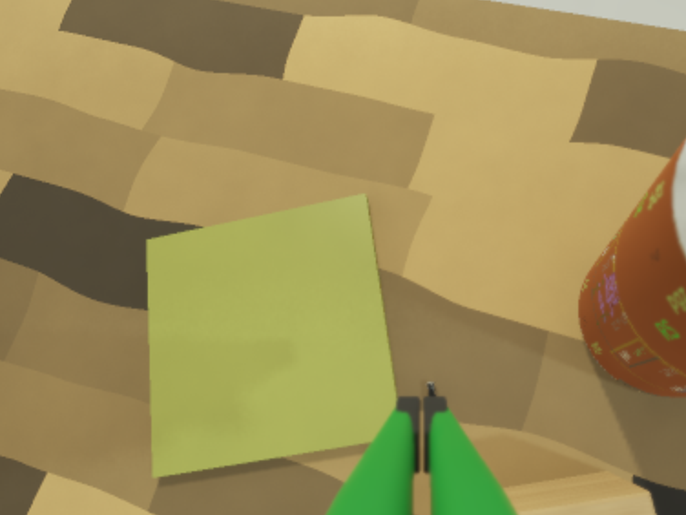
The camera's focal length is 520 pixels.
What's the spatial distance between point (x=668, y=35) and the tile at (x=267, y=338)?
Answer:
0.233 metres
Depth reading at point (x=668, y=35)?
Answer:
0.230 metres
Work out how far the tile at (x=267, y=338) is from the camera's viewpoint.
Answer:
0.235 metres
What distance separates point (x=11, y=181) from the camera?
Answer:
0.305 metres
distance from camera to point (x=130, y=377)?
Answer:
0.252 metres
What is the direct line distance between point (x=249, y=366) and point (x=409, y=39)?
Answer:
0.179 metres
